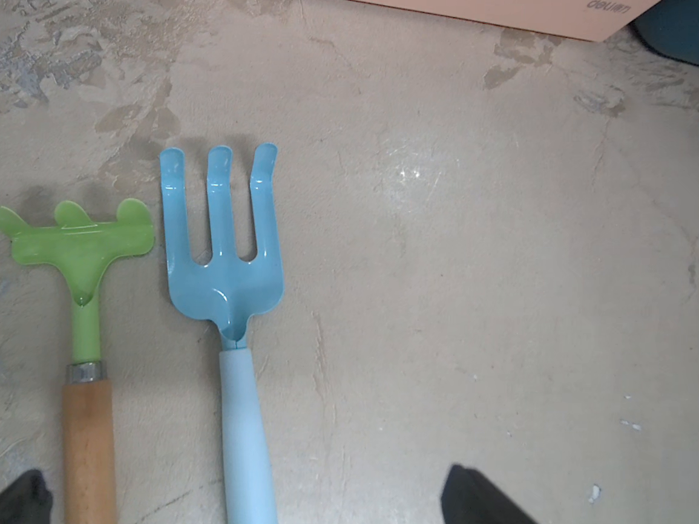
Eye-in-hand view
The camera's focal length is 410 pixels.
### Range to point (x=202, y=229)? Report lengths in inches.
8.7 inches.

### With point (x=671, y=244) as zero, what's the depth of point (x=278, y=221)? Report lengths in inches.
-4.2 inches.

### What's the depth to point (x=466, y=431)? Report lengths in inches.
10.1 inches.

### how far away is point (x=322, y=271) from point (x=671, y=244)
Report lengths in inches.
10.1 inches.

